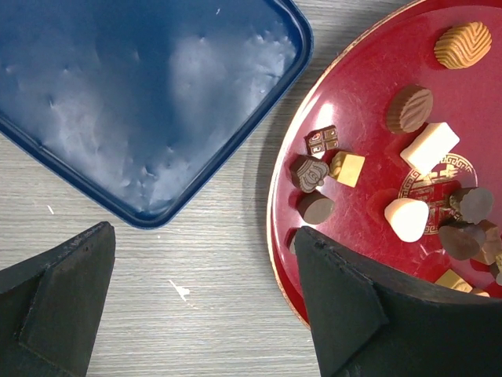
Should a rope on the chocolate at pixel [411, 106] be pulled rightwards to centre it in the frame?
No
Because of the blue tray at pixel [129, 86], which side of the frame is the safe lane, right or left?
Right
